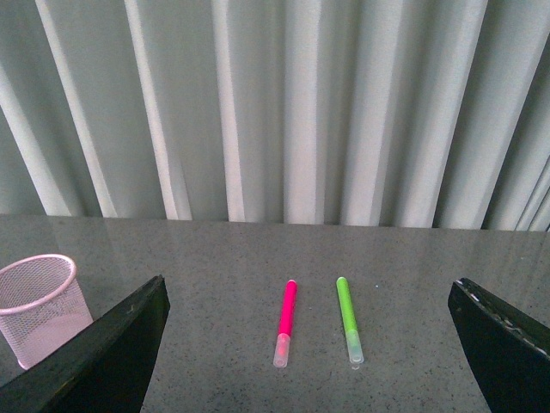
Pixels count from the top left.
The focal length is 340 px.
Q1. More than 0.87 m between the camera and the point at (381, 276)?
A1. No

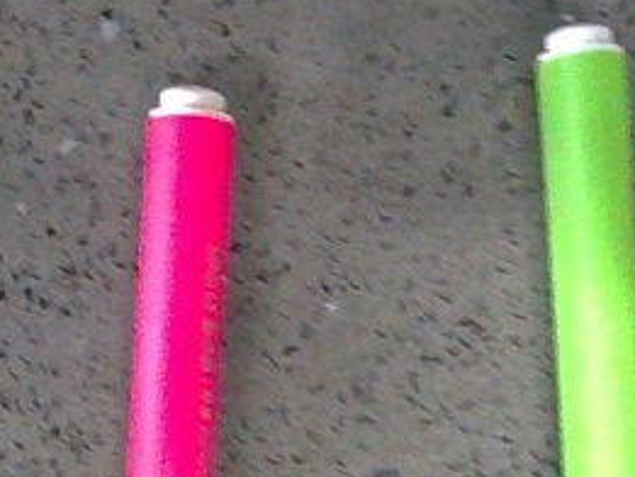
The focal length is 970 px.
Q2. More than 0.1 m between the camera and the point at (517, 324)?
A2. Yes

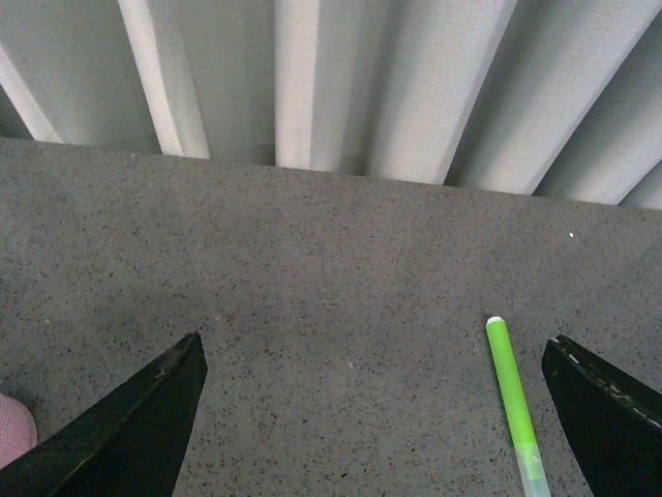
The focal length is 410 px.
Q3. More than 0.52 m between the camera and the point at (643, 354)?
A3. No

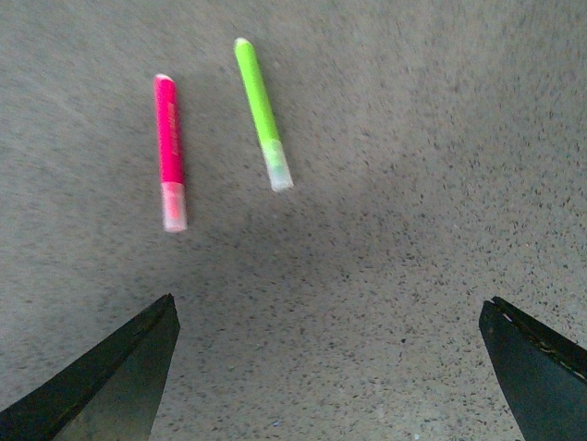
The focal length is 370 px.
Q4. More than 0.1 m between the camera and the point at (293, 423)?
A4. Yes

